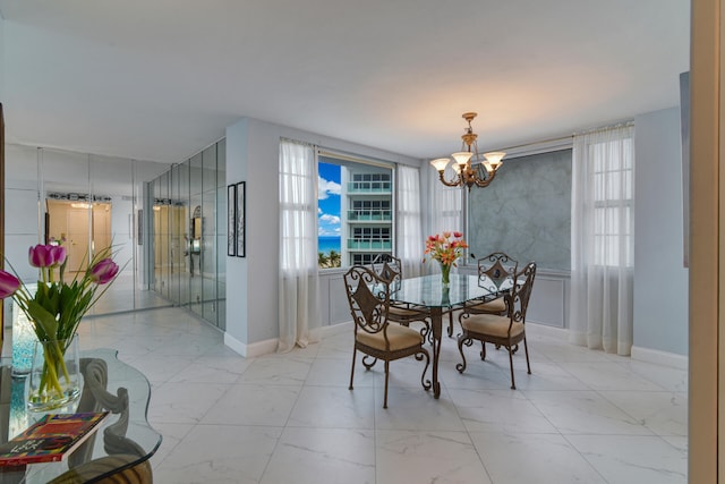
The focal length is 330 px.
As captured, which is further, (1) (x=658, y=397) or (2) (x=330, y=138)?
(2) (x=330, y=138)

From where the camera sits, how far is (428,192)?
562 cm

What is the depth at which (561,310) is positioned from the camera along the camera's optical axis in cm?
428

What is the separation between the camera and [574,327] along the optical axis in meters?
4.02

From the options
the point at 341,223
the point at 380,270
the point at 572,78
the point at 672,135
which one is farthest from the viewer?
the point at 341,223

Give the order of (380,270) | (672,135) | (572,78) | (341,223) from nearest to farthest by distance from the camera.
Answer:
(572,78) < (672,135) < (380,270) < (341,223)

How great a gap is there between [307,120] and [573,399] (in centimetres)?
365

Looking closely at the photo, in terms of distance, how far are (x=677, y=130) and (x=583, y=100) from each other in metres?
1.11

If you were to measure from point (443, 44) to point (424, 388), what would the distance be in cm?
266

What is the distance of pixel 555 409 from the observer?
253cm

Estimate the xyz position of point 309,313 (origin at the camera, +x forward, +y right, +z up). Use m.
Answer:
(4.15, -0.66, -0.90)

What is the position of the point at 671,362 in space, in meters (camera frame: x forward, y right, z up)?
(3.32, 3.11, -1.21)

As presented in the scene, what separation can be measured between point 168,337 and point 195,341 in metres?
0.47

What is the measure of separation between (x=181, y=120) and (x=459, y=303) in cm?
349

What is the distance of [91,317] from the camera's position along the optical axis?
5.18 m

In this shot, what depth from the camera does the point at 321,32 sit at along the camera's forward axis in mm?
2037

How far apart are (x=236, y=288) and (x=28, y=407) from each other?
257 cm

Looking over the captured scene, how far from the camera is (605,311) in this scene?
3.77 m

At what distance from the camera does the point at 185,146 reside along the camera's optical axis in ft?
15.7

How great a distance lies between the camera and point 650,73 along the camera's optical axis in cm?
257

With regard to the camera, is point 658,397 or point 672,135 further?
point 672,135

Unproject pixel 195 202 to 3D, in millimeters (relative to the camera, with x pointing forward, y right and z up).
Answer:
(5262, -2667, 633)
